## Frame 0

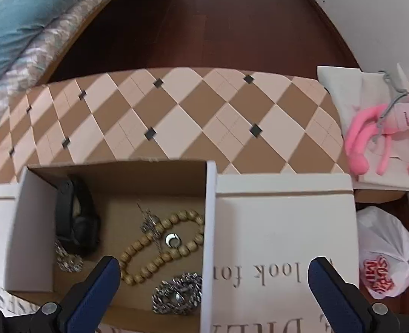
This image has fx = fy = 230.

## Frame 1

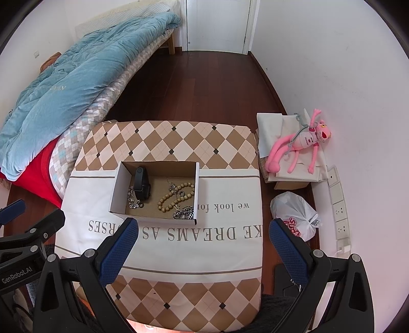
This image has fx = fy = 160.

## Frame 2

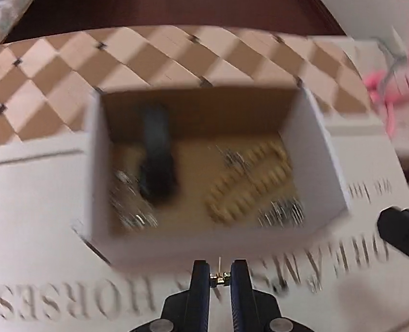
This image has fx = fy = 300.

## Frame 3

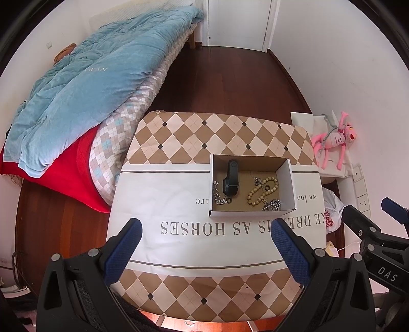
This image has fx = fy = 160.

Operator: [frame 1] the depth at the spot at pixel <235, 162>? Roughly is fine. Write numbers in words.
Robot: sixteen inches
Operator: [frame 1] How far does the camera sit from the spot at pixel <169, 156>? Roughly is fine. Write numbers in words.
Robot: sixteen inches
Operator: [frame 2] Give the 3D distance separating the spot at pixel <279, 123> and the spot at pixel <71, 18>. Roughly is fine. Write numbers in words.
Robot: forty-eight inches
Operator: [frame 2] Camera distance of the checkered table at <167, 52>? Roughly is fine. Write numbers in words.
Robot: fourteen inches
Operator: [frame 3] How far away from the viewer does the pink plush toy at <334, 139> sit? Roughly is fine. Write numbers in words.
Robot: twenty-six inches
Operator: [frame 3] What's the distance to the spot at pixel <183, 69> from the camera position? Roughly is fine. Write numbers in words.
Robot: fifty-four inches
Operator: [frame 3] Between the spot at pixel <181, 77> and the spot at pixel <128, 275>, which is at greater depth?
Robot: the spot at pixel <181, 77>
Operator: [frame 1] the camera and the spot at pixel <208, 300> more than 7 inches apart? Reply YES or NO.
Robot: YES
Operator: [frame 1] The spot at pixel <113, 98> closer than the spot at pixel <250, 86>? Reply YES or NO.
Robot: YES
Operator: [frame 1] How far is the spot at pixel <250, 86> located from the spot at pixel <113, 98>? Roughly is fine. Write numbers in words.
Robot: fifty inches
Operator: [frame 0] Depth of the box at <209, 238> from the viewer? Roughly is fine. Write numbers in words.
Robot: six inches
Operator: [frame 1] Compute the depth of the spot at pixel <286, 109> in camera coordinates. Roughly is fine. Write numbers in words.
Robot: forty-one inches
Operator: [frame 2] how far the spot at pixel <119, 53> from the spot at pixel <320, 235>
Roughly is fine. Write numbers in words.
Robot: twelve inches
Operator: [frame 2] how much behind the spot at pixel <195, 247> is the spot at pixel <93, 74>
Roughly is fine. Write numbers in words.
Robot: five inches
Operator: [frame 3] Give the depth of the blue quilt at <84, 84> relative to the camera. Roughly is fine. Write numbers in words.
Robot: thirteen inches
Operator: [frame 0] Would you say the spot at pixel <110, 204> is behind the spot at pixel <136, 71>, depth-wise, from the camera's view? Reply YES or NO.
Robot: NO
